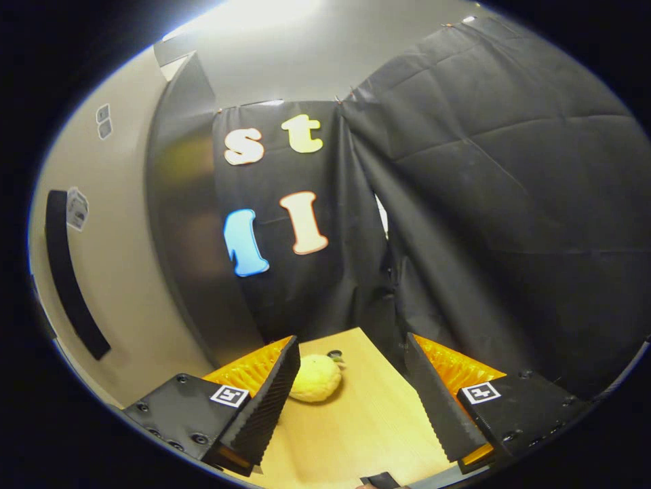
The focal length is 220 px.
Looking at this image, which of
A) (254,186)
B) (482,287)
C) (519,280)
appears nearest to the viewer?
(519,280)

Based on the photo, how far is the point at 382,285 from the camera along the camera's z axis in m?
0.927

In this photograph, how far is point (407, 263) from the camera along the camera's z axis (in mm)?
841

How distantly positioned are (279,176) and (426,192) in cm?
62.6

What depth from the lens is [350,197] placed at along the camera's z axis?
0.992 meters

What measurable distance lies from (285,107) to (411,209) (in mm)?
917

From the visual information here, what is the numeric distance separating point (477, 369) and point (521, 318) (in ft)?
1.976

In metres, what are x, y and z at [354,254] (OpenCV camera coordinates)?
(0.136, 0.052, 0.993)

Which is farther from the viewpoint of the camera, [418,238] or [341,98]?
[341,98]

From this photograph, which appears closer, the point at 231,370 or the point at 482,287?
the point at 231,370

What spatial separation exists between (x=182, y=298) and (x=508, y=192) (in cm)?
73.2

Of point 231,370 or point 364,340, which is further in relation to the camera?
point 364,340

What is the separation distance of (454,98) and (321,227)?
31.40 inches

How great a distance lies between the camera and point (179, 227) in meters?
0.313

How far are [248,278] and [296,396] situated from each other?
553 mm

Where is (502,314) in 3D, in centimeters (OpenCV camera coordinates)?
(52.3, 23.8, 45.9)

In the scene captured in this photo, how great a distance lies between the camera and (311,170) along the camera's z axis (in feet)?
3.199

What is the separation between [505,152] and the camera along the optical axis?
0.360m

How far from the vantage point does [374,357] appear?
58.6 cm

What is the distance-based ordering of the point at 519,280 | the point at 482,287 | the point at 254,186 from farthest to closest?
the point at 254,186 → the point at 482,287 → the point at 519,280

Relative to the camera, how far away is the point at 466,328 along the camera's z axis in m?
0.550

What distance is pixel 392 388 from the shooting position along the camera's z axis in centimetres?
42.5

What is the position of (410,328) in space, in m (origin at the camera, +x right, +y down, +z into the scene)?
(0.343, 0.393, 0.783)
